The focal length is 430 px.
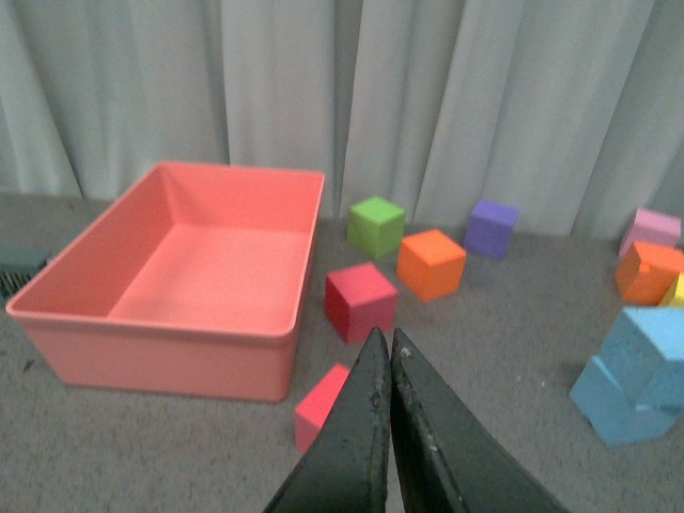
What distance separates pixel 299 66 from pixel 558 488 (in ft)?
1.874

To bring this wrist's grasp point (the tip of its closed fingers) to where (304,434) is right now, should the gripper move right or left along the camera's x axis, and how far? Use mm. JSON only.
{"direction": "left", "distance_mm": 41}

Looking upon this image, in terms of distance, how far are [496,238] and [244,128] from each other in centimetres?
41.4

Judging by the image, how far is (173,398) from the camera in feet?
1.325

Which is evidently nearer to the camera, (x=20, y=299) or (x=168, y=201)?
(x=20, y=299)

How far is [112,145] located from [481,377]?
0.652 meters

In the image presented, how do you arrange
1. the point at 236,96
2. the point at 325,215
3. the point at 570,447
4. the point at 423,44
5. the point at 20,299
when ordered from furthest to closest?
the point at 325,215 → the point at 236,96 → the point at 423,44 → the point at 570,447 → the point at 20,299

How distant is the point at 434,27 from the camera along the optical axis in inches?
22.37

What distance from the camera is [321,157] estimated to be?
0.663 m

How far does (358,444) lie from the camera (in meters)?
0.064

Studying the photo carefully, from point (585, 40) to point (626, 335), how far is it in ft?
1.331

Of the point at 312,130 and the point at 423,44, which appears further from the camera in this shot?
the point at 312,130

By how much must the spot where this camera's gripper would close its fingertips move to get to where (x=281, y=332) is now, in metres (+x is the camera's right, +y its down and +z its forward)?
(-0.058, 0.037, 0.238)

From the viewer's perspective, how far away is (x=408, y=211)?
71.8cm

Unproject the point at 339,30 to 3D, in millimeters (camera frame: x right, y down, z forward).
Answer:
(-3, -317, 579)

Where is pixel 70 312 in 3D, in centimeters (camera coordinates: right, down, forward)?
(-27.0, 4.9, 42.0)

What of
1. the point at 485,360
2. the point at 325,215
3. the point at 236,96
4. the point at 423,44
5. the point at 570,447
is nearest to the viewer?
the point at 570,447

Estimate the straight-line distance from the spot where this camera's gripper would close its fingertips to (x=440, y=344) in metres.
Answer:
0.404

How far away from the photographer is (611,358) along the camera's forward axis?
1.255 feet

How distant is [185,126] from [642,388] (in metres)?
0.654

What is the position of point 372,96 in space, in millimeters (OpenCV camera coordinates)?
(44, -233, 597)

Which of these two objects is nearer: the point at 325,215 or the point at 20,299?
the point at 20,299

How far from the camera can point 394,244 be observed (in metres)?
0.644

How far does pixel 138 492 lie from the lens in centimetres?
33.2

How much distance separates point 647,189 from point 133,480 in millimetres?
774

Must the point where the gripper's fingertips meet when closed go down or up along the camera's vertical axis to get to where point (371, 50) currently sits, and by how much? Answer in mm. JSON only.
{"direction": "up", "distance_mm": 299}

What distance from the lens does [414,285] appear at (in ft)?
1.833
